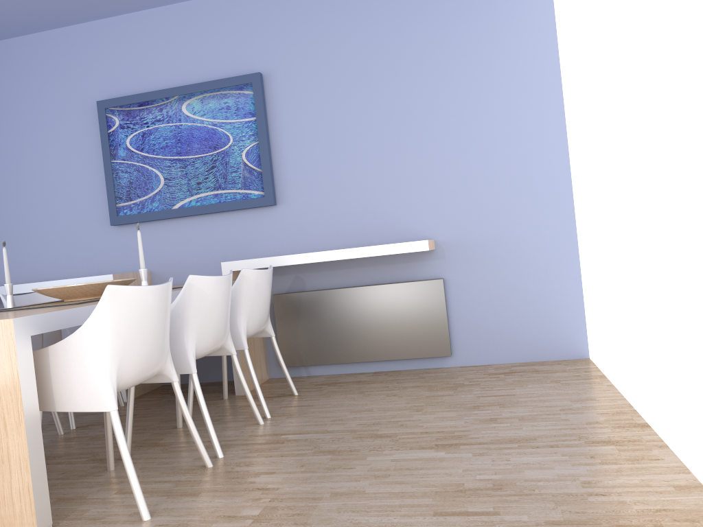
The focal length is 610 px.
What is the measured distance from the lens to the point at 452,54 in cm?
391

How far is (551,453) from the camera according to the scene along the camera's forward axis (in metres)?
2.24

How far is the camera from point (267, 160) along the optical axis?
413cm

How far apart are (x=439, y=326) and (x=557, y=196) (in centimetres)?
110

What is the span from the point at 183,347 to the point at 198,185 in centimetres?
186

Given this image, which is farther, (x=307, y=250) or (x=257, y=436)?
(x=307, y=250)

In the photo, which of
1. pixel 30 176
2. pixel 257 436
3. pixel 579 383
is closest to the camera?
pixel 257 436

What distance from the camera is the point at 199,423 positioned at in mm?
3233

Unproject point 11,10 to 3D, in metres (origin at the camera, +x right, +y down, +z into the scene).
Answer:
(-2.31, -1.72, 4.14)

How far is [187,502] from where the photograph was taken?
2.14 m

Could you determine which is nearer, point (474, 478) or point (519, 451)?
point (474, 478)

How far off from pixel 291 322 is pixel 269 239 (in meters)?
0.60

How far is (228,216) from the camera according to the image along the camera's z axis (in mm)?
4280

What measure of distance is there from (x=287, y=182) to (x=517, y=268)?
164cm

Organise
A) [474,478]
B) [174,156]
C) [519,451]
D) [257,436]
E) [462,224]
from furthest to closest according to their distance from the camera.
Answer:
1. [174,156]
2. [462,224]
3. [257,436]
4. [519,451]
5. [474,478]

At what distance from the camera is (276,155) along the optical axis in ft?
13.7

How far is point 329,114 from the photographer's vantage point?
13.4ft

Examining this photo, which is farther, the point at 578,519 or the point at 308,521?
the point at 308,521

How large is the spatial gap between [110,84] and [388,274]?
2.47 m

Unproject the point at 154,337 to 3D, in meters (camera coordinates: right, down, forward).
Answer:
(-0.73, 0.27, 2.26)

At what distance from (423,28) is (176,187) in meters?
1.99

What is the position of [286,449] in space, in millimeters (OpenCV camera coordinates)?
(-279, 801, 2616)

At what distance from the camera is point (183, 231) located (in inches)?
171
